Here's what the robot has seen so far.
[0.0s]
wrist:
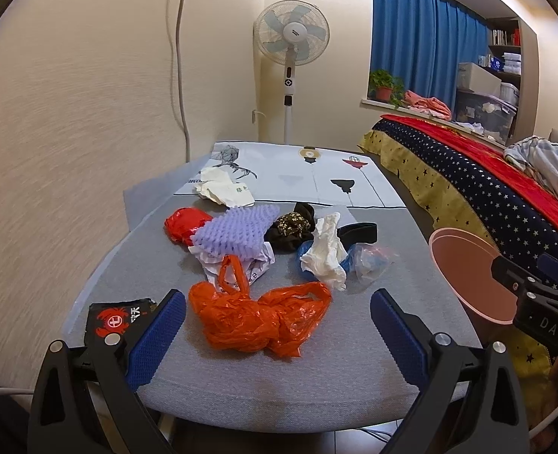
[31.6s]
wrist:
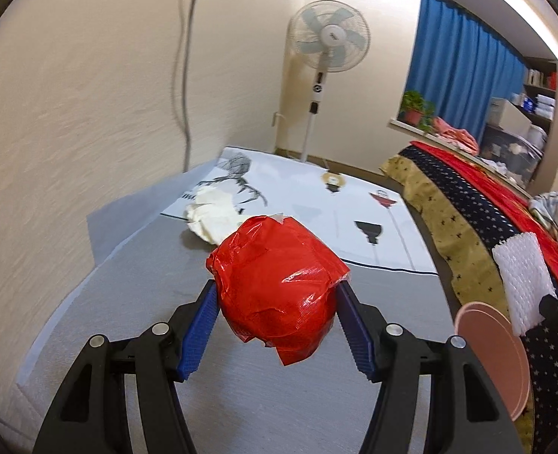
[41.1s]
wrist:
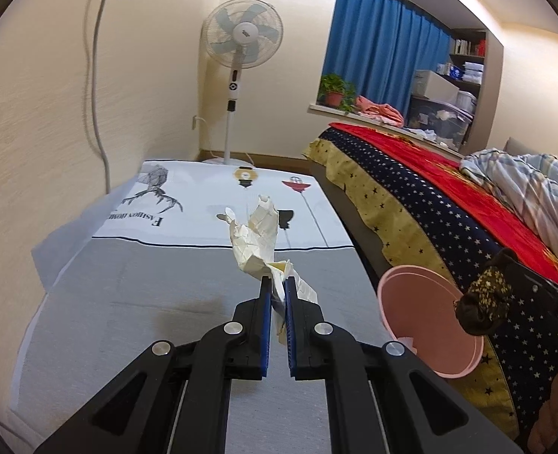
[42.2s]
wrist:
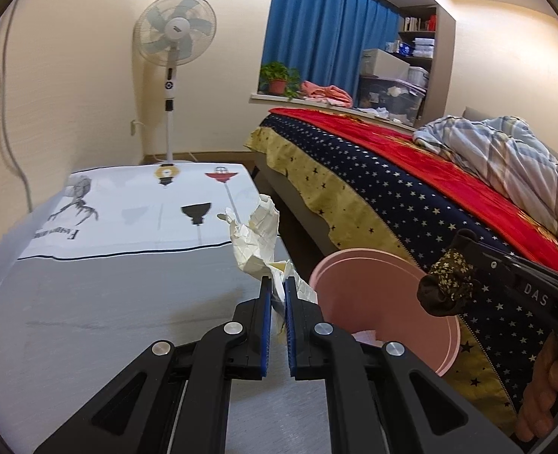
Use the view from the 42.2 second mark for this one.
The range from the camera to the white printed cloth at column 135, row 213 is 14.2 inches.
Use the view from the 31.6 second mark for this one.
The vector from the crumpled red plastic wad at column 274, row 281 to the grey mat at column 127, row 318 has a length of 7.3 inches.
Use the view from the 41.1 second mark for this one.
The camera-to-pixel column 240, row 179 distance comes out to 22.1 inches.
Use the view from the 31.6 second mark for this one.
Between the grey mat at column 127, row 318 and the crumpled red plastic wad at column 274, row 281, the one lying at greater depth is the grey mat.
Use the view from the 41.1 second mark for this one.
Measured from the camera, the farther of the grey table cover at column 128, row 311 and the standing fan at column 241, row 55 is the standing fan.
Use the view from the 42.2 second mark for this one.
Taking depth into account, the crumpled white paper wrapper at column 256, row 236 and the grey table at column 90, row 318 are 8.6 inches apart.
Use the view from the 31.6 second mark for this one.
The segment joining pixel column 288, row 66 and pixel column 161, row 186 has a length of 50.7 inches.
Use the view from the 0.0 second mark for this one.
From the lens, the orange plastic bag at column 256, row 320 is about 6.9 inches away.
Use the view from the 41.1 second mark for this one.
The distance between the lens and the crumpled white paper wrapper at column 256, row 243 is 5.7 inches.
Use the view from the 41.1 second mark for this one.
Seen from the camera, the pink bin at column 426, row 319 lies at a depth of 16.1 inches.
